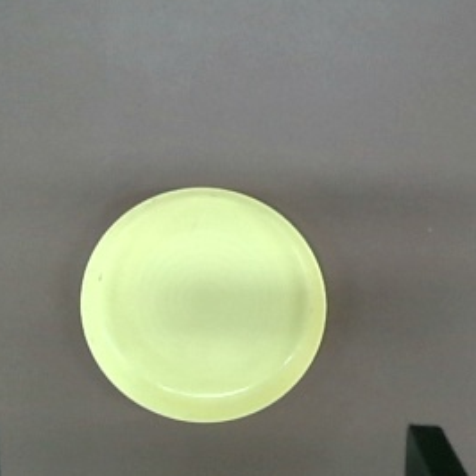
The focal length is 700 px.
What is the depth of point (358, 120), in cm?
51.7
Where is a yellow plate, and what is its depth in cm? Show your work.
Pixel: (203, 283)
Edges: (81, 305), (324, 305)
Size in the image = 324 - 81 = 243 px
Physical size ≈ 18.4 cm
Depth = focal length × physical size / size in the image = 700 × 18.4 / 243 = 53.0 cm
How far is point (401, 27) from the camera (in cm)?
50.6
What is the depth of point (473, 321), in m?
0.542
